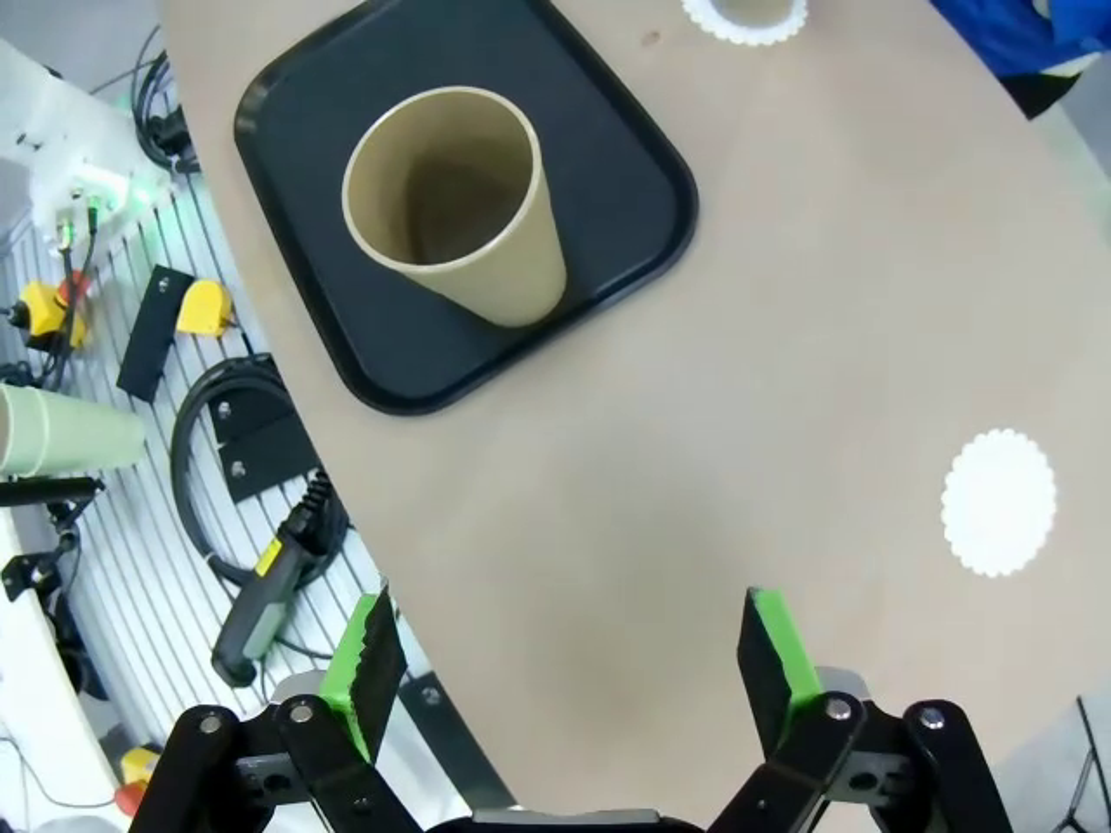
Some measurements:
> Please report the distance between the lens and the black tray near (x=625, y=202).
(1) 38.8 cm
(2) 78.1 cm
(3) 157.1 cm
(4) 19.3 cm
(1) 38.8 cm
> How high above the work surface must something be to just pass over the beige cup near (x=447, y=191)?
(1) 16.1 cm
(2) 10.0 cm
(1) 16.1 cm
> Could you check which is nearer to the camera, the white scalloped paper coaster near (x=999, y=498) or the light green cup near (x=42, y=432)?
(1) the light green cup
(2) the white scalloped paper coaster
(2) the white scalloped paper coaster
